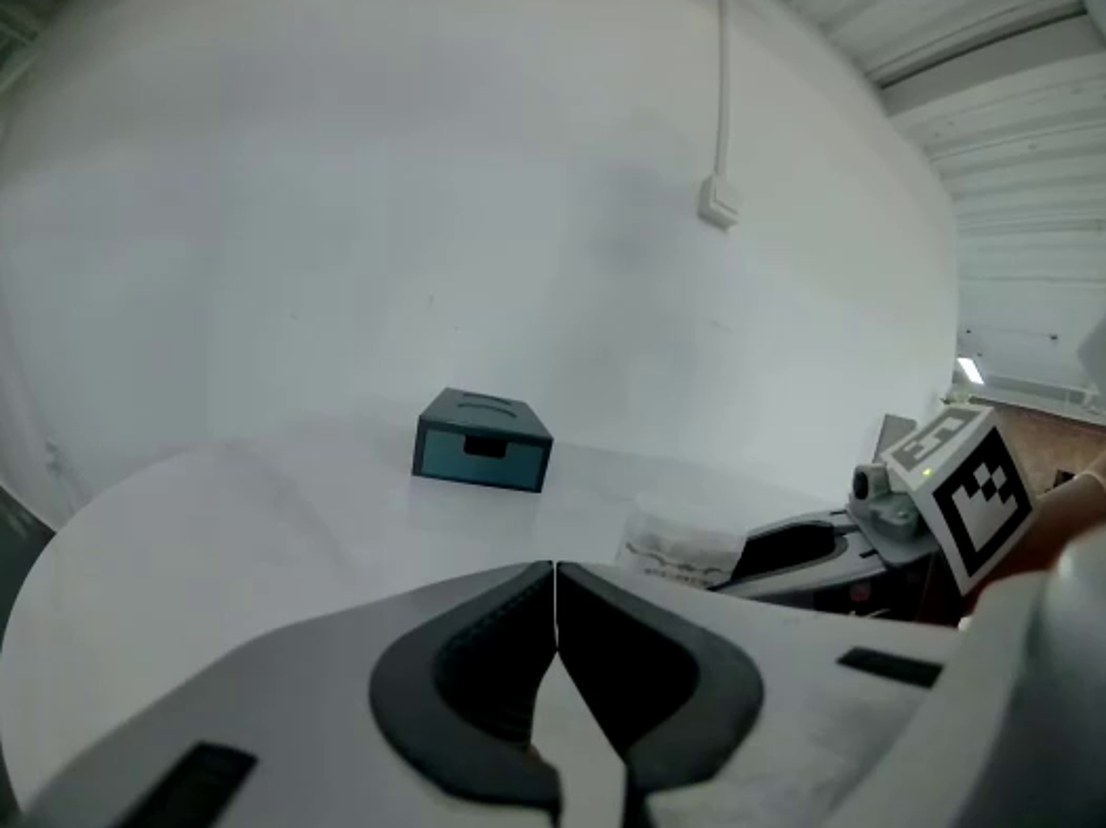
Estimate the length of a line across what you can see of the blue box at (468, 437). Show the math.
Physical size ≈ 14.6 cm
Edge pixels: (419, 430), (550, 450)
Size in the image = sqrt((550 - 419)^2 + (450 - 430)^2) = 133 px
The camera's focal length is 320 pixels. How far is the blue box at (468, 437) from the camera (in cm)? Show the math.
Depth = focal length * physical size / size in the image = 320 * 14.6 / 133 = 35.1 cm
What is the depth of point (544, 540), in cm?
27.5
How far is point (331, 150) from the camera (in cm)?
42.1
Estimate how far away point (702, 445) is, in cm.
69.3
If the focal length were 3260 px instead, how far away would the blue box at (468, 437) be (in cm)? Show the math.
Depth = focal length * physical size / size in the image = 3260 * 14.6 / 133 = 357.9 cm
